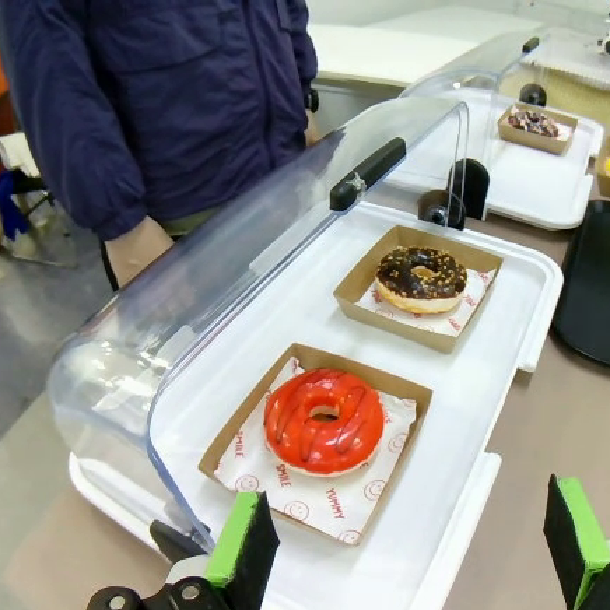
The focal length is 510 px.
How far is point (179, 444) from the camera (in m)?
0.395
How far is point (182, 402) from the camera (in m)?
0.425
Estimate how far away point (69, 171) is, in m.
0.486
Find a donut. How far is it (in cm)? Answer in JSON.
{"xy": [325, 413], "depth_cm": 38.5}
